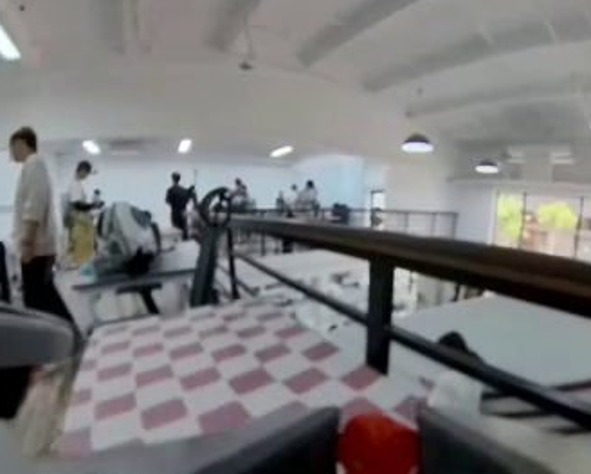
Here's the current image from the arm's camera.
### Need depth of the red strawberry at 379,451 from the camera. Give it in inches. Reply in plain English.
Looking through the camera, the red strawberry at 379,451 is about 3.2in away.

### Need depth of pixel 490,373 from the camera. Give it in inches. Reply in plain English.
Looking through the camera, pixel 490,373 is about 13.7in away.

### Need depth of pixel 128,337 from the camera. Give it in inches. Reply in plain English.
Looking through the camera, pixel 128,337 is about 29.2in away.

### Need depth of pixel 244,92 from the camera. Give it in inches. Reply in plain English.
Looking through the camera, pixel 244,92 is about 170.4in away.

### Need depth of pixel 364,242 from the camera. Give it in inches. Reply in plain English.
Looking through the camera, pixel 364,242 is about 23.9in away.

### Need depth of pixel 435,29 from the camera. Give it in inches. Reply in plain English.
Looking through the camera, pixel 435,29 is about 120.5in away.

